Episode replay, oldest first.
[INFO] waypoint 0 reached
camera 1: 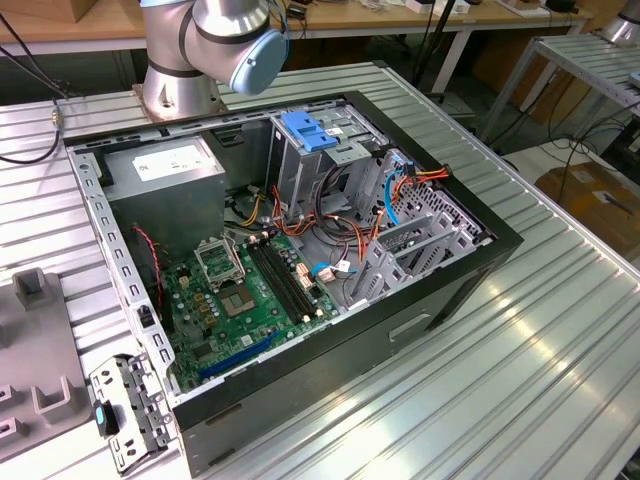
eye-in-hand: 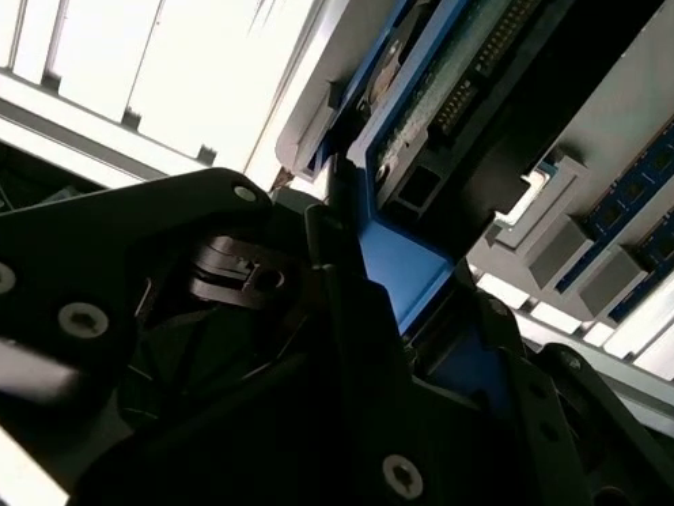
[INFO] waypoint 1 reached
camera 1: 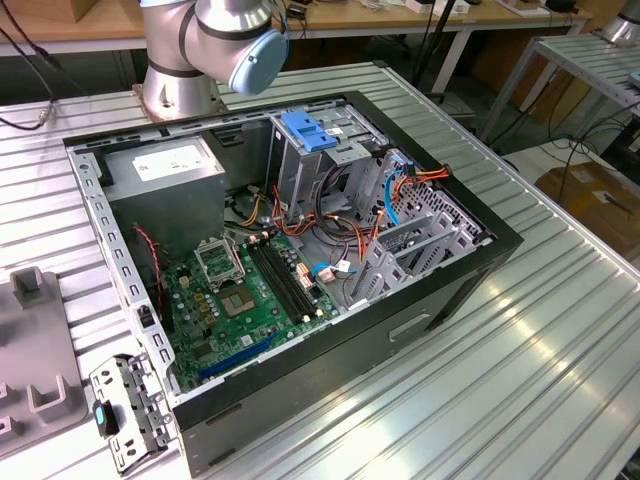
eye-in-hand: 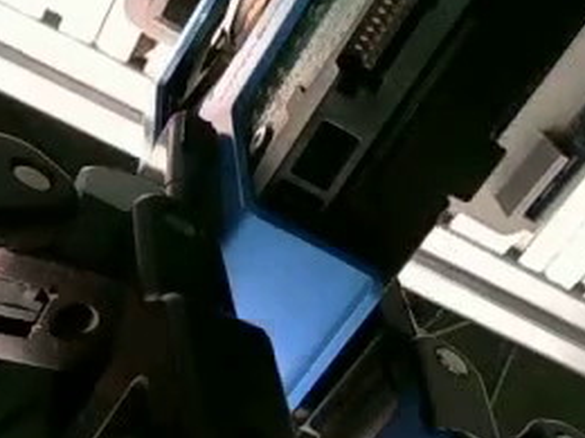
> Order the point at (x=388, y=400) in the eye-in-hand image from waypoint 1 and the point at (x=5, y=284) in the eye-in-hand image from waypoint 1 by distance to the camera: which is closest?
the point at (x=5, y=284) in the eye-in-hand image from waypoint 1
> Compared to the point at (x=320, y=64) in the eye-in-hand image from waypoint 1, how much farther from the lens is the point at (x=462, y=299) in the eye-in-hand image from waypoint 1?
about 31.9 cm
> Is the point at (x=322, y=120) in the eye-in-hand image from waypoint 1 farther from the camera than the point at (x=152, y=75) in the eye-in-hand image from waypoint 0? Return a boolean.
false
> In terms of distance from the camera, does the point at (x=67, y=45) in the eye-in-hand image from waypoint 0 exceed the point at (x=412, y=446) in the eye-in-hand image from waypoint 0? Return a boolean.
true
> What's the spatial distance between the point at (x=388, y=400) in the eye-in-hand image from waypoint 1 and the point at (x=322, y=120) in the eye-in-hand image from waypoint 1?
about 3.9 cm
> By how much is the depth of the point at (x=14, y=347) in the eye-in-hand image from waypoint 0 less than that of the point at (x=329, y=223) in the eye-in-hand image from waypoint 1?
6.3 cm
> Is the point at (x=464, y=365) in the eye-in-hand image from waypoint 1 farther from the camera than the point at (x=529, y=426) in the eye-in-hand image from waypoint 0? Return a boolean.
true
